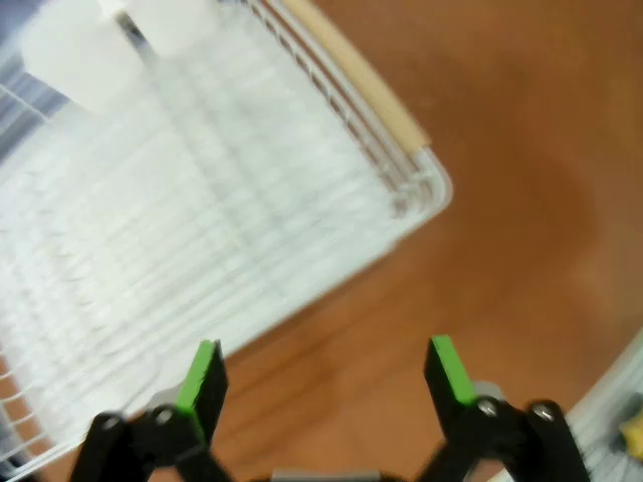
Euclidean the surface at (x=115, y=306)–the surface at (x=314, y=421) ... 8.3 inches
the white dish rack @ (x=230, y=241) z distance from camera ... 12.0 inches
real distance the surface at (x=400, y=64) to the white dish rack @ (x=230, y=241) ... 9.4 inches
the surface at (x=602, y=110) z distance from camera ... 13.3 inches
the surface at (x=400, y=64) z-depth ... 13.0 inches
